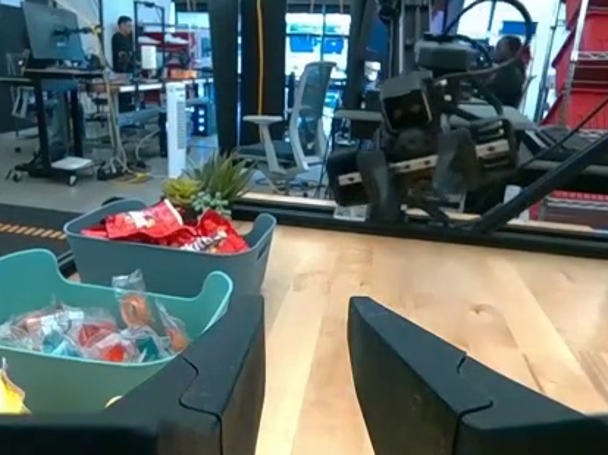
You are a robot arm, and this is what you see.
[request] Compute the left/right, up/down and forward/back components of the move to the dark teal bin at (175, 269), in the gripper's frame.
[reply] left 101mm, down 126mm and forward 304mm
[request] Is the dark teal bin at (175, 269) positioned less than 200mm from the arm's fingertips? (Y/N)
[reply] N
